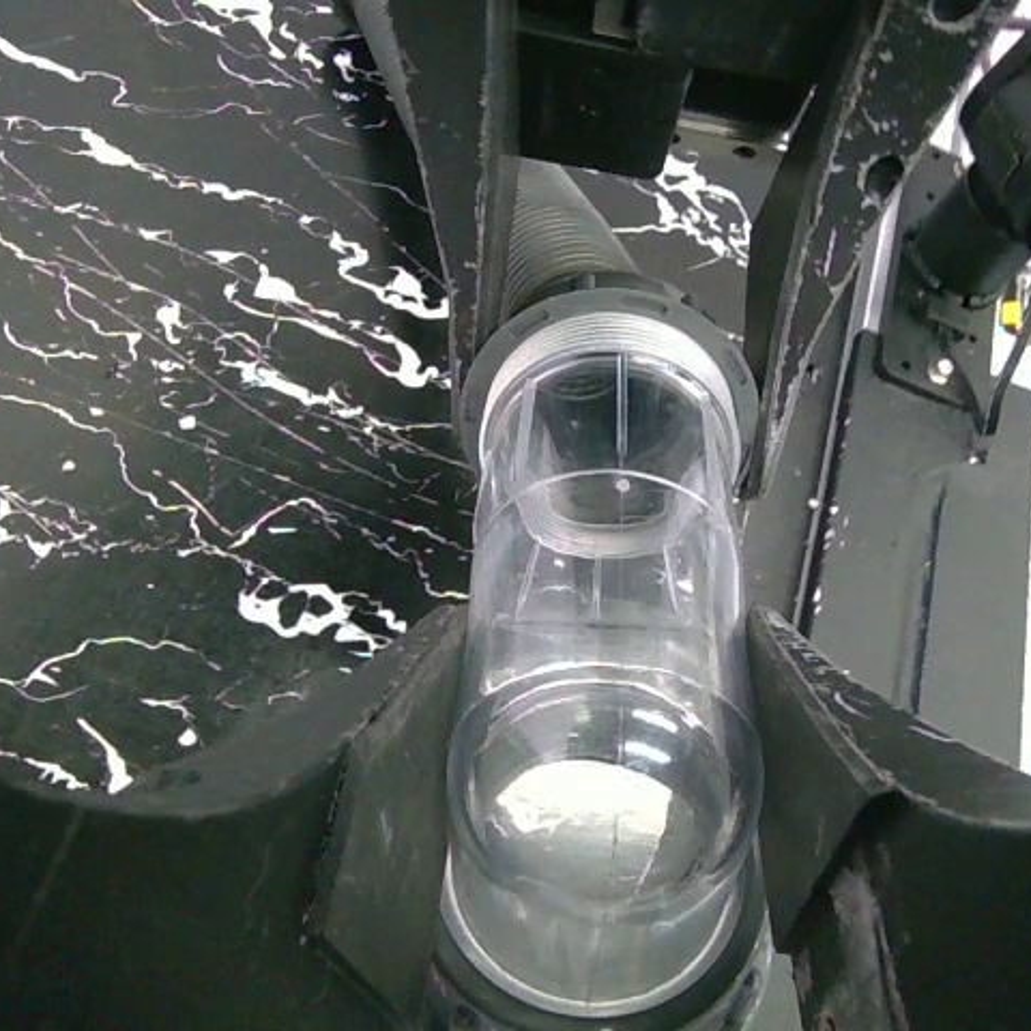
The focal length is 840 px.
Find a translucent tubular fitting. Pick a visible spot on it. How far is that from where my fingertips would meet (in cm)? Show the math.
Where the fingertips would meet: pixel (604, 632), depth ≈ 14.9 cm
Translucent tubular fitting: pixel (604, 750), depth ≈ 11.2 cm
Ahead = object depth - fingertip depth = 11.2 - 14.9 = -3.7 cm
Right of the fingertips ≈ 0.0 cm
Down from the fingertips ≈ 1.1 cm
Total distance = √(ahead² + right² + down²) = √((-3.7)² + 0.0² + 1.1²) = 3.9 cm
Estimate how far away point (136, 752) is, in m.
0.31
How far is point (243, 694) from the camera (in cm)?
32.9
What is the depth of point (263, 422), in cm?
37.4
